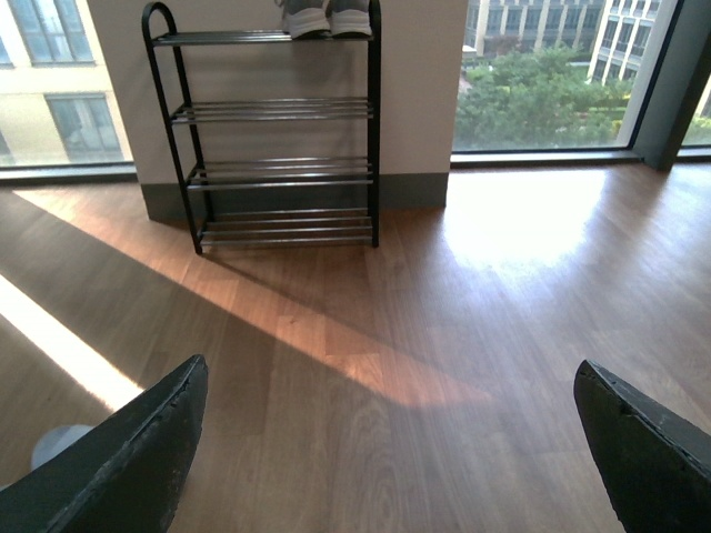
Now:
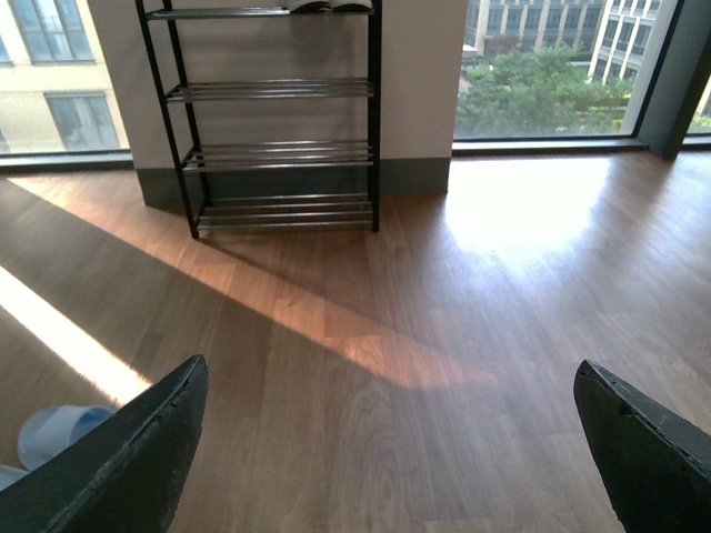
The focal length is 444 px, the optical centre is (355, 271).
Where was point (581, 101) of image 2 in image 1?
[581, 102]
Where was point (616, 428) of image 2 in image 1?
on the gripper
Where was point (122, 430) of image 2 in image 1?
on the gripper
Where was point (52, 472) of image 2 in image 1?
on the gripper
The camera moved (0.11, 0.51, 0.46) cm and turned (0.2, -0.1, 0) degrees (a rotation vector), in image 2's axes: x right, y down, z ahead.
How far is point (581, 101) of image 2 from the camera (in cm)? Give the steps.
Same point in image 1: (581, 102)
Lens distortion: small
Without the rotation = (581, 102) rotated by (-0.2, 0.1, 0) degrees = (582, 104)
Parallax in y = 104 - 101 = 3 px, too small to triangulate
Depth: about 166.6 cm
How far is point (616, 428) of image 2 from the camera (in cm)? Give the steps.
Same point in image 1: it moves with the camera, so can't triangulate
Depth: about 8.5 cm
